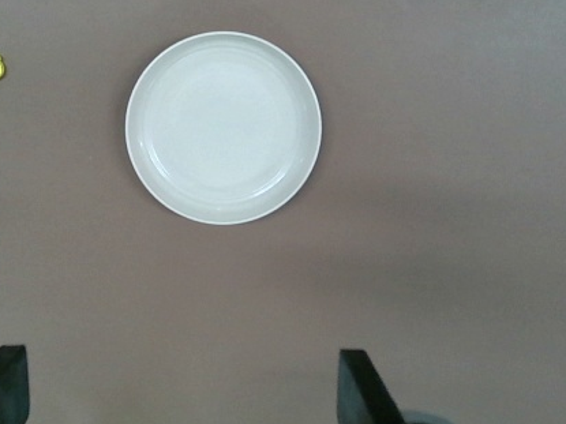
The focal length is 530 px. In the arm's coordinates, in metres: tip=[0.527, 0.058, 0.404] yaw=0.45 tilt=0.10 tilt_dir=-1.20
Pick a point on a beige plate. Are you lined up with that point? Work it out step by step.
Beige plate: pixel (224, 127)
Spot straight below the gripper: (211, 141)
Gap right in the image ≈ 0.013 m
Gap up in the image ≈ 0.015 m
Image right, in the arm's axes = (cos(yaw), sin(yaw)) = (cos(0.45), sin(0.45)) = (0.900, 0.435)
Image up, in the arm's axes = (-sin(yaw), cos(yaw)) = (-0.435, 0.900)
Move = gap right * image right + gap up * image up = 0.013 * (0.900, 0.435) + 0.015 * (-0.435, 0.900) = (0.005, 0.019) m
New position = tip + move = (0.527, 0.058) + (0.005, 0.019) = (0.532, 0.077) m
Length of the move = sqrt(0.005^2 + 0.019^2) = 0.01965 m
Lined up (within 0.02 m)? 0.01965 < 0.02, so yes
